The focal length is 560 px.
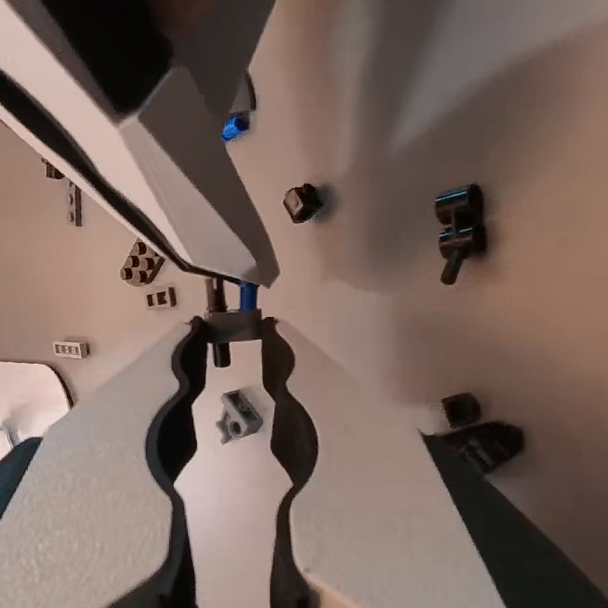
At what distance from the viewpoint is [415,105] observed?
0.482 ft

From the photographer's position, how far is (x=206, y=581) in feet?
0.75

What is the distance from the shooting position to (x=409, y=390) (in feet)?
0.50

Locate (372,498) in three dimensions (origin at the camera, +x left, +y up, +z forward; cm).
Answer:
(-0.9, -2.9, 8.1)

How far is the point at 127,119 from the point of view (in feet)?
0.30

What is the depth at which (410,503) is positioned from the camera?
0.08 meters

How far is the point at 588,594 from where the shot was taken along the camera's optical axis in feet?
0.23

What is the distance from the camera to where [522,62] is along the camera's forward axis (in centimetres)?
13.0

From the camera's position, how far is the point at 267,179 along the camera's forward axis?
181mm

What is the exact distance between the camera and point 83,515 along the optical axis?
2.85 inches
